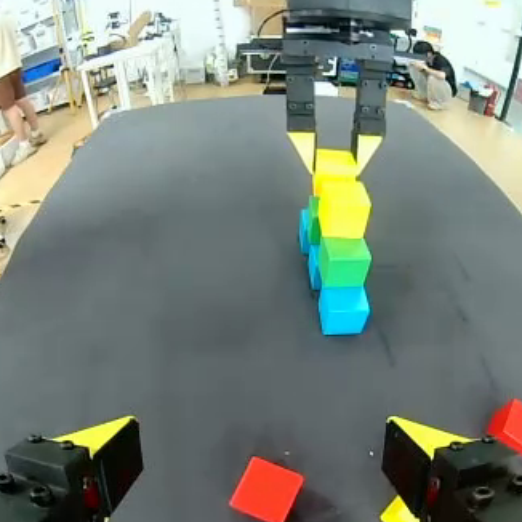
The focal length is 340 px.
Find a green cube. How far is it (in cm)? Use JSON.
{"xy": [345, 260], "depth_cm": 22.3}
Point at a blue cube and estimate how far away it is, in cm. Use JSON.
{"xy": [345, 308], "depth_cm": 23.5}
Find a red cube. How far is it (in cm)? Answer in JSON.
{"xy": [266, 492], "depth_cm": 15.6}
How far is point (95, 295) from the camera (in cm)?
27.6
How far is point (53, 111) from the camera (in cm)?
322.0
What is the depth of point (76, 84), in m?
2.946
